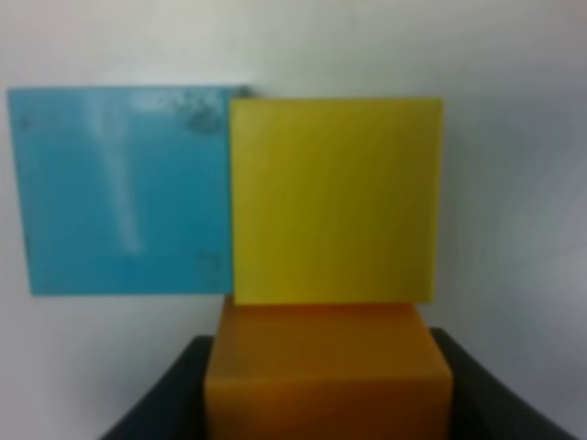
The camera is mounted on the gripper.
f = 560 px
1. camera to the yellow block seen at (335, 196) distance pls
Use cm. Answer in JSON.
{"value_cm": 12}
2. How far is the point at (304, 211) from where the picture was taken? Use cm. Answer in JSON.
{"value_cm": 12}
3. Report the depth value at the blue block seen at (124, 188). Use cm. Answer in JSON.
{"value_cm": 12}
4. Please report the distance between the lens and the point at (164, 23). Use cm. Answer in JSON.
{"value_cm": 15}
5. How far does the point at (196, 197) lie from the point of view of this shot? Use cm. Answer in JSON.
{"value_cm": 12}
6. Compute the norm of the vector from the yellow block seen at (335, 196) to the blue block seen at (124, 188). Use cm. Answer in JSON.
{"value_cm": 5}
